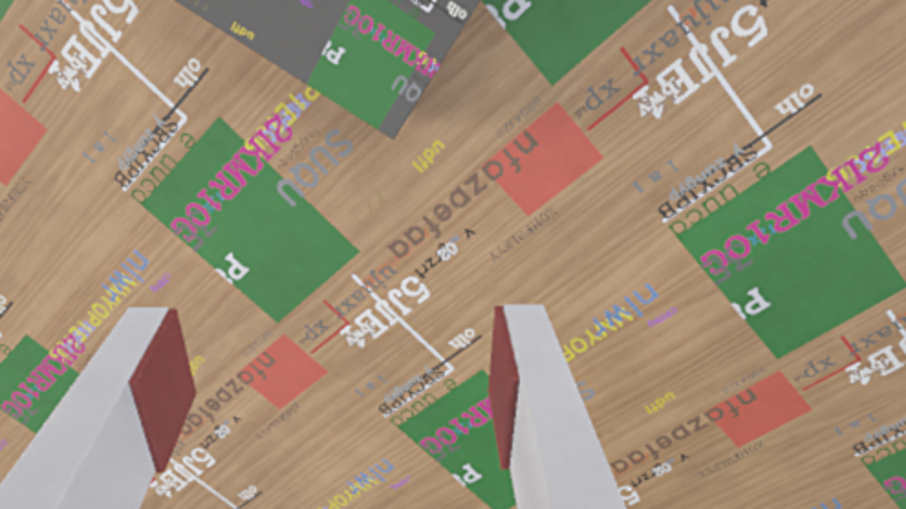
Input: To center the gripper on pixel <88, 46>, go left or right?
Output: left
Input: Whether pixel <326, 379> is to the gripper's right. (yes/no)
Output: no
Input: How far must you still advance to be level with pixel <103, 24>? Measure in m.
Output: about 0.296 metres
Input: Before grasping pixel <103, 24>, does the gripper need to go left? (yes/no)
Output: yes
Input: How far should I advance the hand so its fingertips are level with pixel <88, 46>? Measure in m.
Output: about 0.296 metres
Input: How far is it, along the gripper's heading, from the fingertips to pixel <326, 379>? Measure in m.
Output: about 0.271 metres
